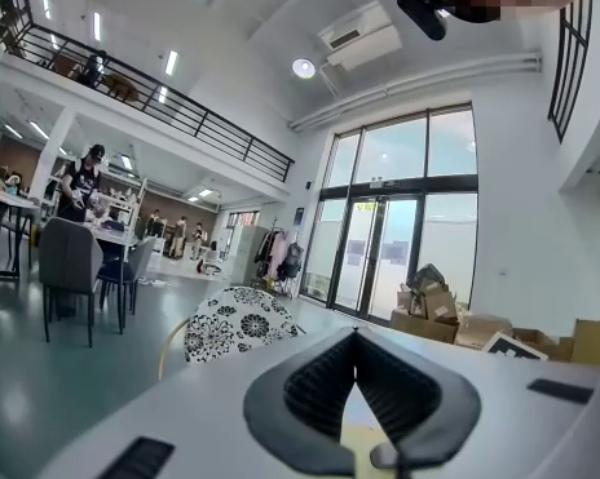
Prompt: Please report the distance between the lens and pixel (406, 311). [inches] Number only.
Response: 82.8

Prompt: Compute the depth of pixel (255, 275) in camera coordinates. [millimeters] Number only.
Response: 4791

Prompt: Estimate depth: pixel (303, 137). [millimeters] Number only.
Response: 5360

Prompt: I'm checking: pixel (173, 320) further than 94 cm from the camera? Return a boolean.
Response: True

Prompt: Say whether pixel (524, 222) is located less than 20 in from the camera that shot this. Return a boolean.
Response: False

